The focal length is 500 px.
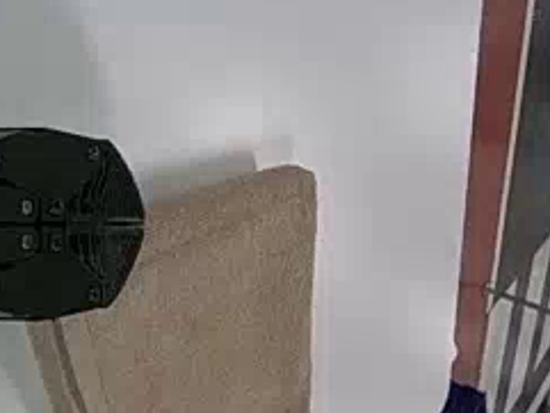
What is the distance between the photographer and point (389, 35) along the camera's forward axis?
39.9 centimetres

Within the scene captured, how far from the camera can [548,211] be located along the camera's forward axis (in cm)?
431.2

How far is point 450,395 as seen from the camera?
7.073 feet

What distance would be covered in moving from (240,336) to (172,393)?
0.056m

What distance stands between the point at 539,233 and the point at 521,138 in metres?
1.405

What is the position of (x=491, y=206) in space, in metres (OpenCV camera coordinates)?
(1.469, 0.000, 3.253)

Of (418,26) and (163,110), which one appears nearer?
(163,110)

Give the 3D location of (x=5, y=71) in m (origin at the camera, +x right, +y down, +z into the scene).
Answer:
(-0.115, -0.058, 0.221)

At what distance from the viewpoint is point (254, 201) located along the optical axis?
0.308m

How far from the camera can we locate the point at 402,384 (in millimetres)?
616

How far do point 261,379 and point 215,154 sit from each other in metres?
0.166

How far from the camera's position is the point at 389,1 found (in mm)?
387

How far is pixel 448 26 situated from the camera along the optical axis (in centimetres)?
45.3

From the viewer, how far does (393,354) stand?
57.5 cm

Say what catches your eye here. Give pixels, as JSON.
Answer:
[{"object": "towel", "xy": [224, 318]}]

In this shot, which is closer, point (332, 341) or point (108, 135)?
point (108, 135)

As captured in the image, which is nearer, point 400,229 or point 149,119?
point 149,119

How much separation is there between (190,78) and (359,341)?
33.6 cm
